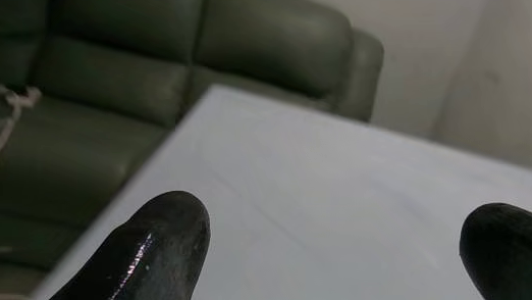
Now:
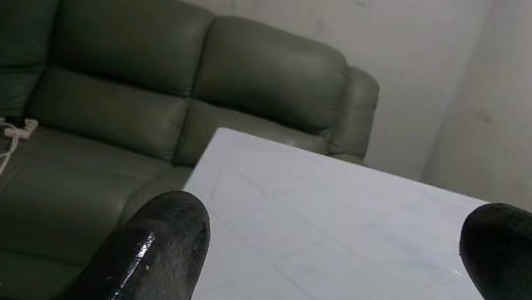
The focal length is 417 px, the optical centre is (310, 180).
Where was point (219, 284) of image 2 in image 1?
hidden
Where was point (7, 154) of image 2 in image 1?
[11, 122]
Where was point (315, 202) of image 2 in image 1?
[306, 154]
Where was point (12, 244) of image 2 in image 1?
[20, 209]
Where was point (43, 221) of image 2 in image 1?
[47, 186]
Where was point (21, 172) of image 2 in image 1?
[24, 139]
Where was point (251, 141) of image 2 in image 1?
[246, 99]
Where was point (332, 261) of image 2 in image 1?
[317, 206]
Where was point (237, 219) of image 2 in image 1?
[223, 167]
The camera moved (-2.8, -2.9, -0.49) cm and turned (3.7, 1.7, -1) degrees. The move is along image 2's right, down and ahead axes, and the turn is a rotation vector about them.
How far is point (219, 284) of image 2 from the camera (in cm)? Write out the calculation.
Match in image 1: hidden, so can't triangulate
Depth by eye ≈ 31.9 cm
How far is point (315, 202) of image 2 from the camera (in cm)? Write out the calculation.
Match in image 1: (306, 154)
Lens distortion: small
Corrected for the turn = (306, 154) rotated by (-3.7, -1.7, 1) degrees = (294, 181)
Shift in x = 294 − 315 = -21 px
Pixels from centre = 294 − 310 = -16 px
Depth = (focal length × move right − pixels from centre × move ahead) ÷ shift = (417 × (-2.8) − (-16) × (-0.49)) ÷ (-21) = (-1167.6 − 7.84) ÷ (-21) = -1175.44 ÷ (-21) = 56.0 cm
